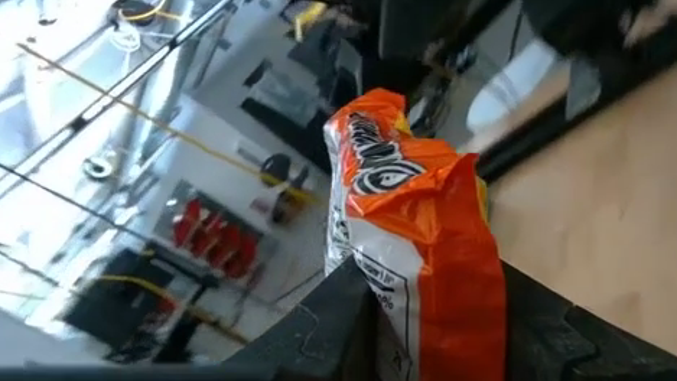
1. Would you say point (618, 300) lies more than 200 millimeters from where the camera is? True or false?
True.
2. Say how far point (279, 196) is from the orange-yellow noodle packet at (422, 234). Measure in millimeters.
Estimated: 5261 millimeters.
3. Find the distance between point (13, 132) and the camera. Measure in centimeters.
It's 385.4 centimeters away.
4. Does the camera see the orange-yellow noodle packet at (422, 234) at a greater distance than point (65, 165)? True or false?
False.
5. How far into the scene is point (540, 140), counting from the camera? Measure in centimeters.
Estimated at 63.4 centimeters.
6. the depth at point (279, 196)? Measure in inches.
208.5 inches from the camera.
